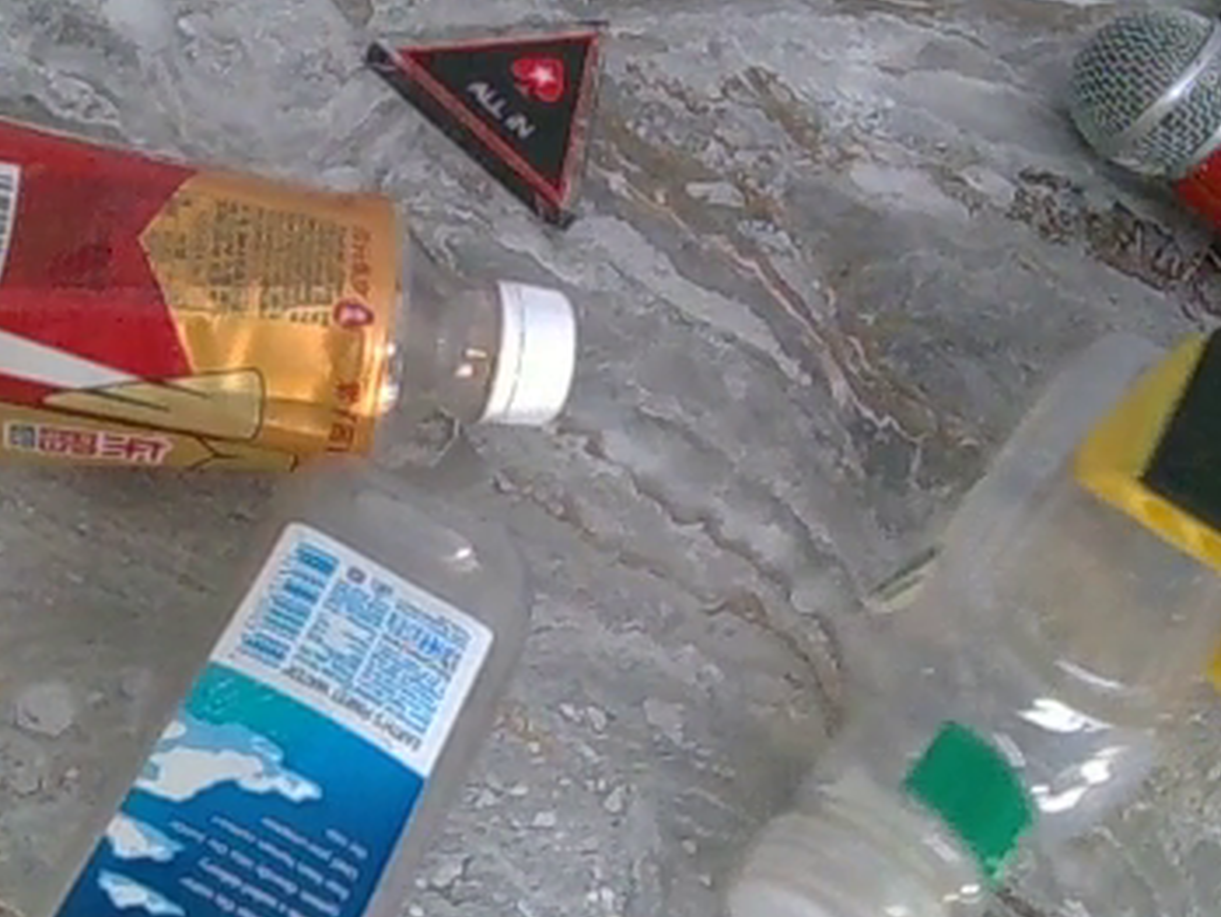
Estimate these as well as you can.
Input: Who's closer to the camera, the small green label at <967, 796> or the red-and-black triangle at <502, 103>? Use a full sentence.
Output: Between the small green label at <967, 796> and the red-and-black triangle at <502, 103>, the one more in the foreground is the small green label.
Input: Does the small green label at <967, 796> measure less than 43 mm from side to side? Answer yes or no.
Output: Yes
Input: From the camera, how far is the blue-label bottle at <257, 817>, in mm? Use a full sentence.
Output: The estimated depth of the blue-label bottle at <257, 817> from the camera is 209 mm.
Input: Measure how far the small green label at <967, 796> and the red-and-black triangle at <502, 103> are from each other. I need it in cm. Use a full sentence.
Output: The actual distance between the small green label at <967, 796> and the red-and-black triangle at <502, 103> is close to 19.7 cm.
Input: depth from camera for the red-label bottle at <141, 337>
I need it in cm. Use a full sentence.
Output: From where the picture was taken, the red-label bottle at <141, 337> is about 24.3 cm away.
